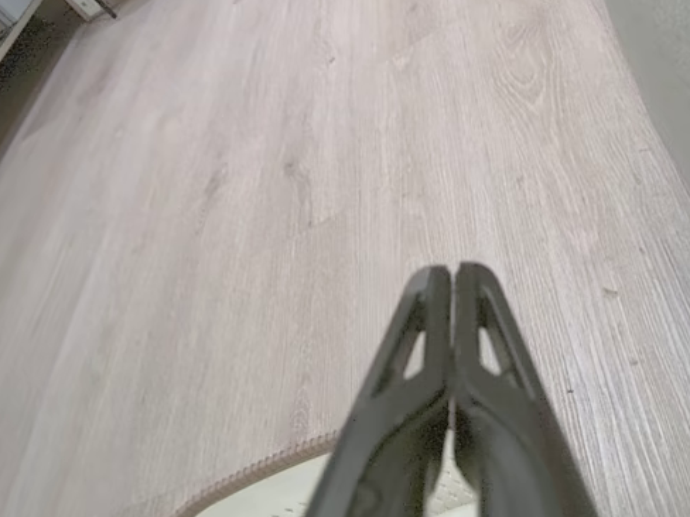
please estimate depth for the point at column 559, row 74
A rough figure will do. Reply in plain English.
I'd say 84 centimeters.
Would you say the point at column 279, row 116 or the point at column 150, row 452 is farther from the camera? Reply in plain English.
It would be the point at column 279, row 116.
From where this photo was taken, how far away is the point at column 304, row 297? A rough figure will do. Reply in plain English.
It's 89 centimeters away.
